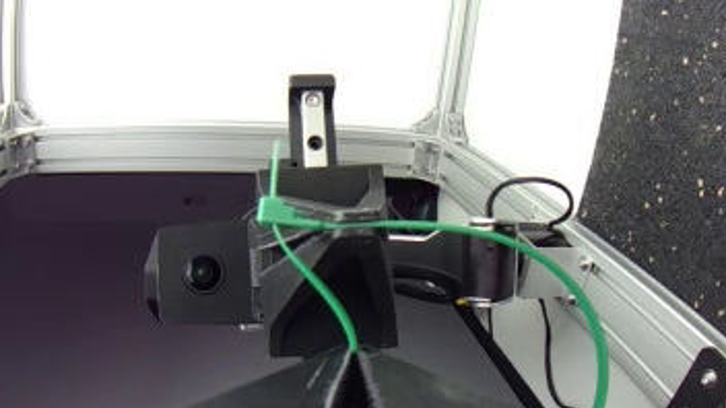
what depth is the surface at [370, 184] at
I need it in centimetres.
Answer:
Roughly 17.3 cm.
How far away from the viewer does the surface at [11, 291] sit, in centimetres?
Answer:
Roughly 175.5 cm.
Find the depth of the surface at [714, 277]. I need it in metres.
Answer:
Roughly 0.294 m.
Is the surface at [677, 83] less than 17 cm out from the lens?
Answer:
No.
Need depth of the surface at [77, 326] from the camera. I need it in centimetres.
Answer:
Roughly 168.5 cm.
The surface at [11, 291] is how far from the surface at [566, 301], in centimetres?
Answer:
Roughly 232.0 cm.
